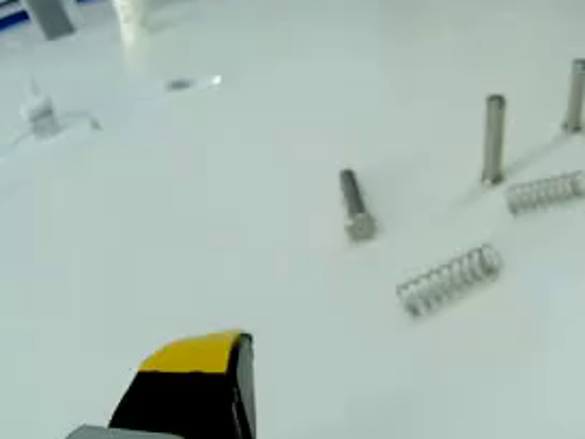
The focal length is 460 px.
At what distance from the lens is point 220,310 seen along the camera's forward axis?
0.751 feet

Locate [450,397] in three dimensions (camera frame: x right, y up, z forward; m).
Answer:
(0.057, -0.073, 0.167)

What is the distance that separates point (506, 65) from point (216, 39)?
0.420 m

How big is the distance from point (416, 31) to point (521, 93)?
0.245 metres

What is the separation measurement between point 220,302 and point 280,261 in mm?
41

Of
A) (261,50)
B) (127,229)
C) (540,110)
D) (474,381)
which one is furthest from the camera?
(261,50)

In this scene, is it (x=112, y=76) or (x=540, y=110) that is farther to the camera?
(x=112, y=76)

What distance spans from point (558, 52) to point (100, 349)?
0.534 metres

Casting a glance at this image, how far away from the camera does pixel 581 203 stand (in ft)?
0.768

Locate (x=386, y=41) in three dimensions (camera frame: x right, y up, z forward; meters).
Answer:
(0.111, 0.220, 0.530)

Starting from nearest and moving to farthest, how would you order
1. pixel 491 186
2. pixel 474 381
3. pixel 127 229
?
pixel 474 381
pixel 491 186
pixel 127 229

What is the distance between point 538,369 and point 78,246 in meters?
0.275

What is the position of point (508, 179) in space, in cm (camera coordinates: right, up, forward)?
(13.7, 2.3, 26.7)

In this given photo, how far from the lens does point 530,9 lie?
61.5 cm

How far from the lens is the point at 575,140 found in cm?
28.7

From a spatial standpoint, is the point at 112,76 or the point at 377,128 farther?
the point at 112,76

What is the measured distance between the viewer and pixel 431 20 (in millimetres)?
602

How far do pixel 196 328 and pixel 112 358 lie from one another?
4.9 centimetres

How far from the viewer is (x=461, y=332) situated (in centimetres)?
18.9

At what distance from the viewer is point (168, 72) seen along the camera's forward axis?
1.776ft

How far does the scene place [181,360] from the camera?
10.3 centimetres

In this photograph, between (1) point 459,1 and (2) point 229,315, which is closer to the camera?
(2) point 229,315

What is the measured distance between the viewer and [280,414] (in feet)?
0.582
